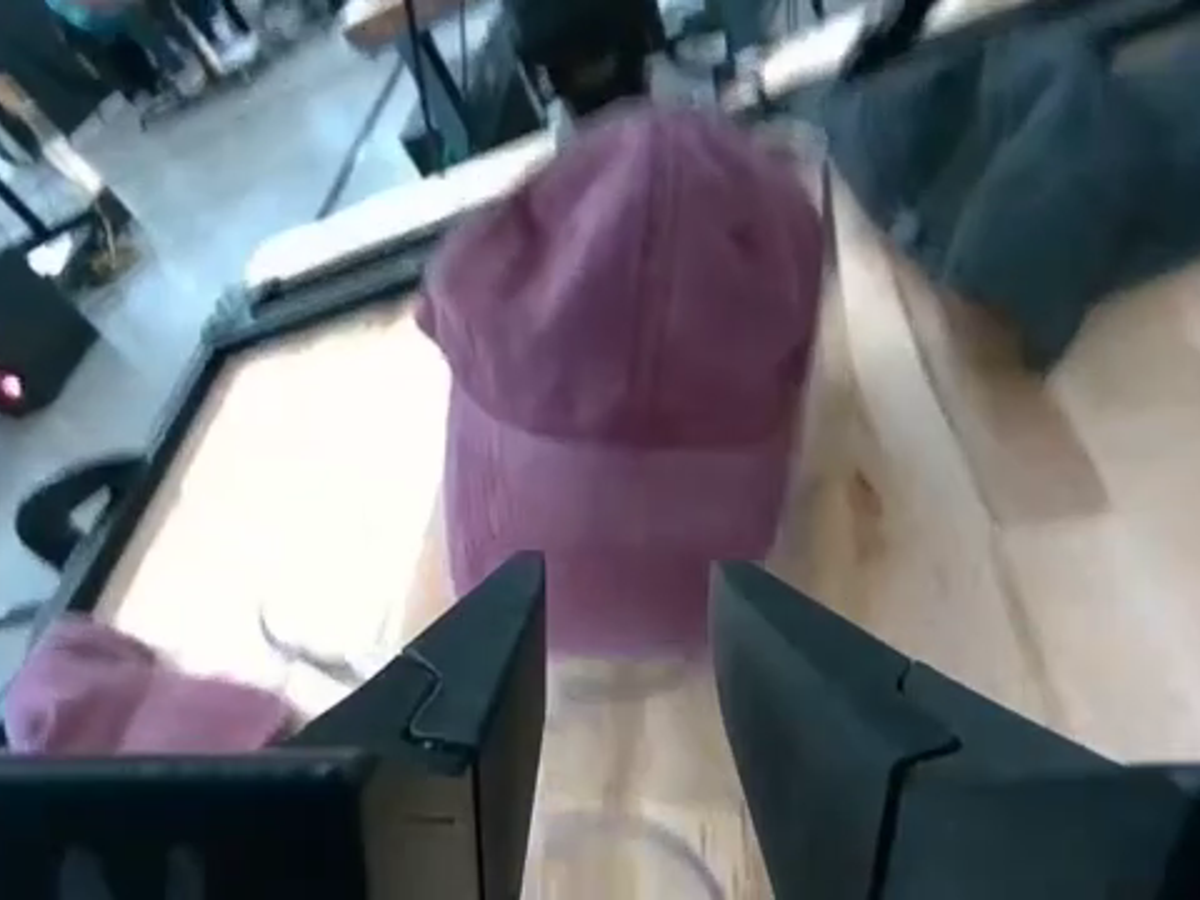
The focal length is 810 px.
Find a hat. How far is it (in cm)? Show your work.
Pixel: (101, 701)
Endpoints: (11, 686), (246, 686)
Size in pixels = 246 - 11 = 235 px
True size ~ 11.0 cm
Depth = focal length * true size / size in pixels = 810 * 11.0 / 235 = 37.9 cm
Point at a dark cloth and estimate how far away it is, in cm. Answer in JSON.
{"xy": [1073, 148], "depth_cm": 32.5}
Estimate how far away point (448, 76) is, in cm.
159.9
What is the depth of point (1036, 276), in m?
0.323
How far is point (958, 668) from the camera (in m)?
0.270
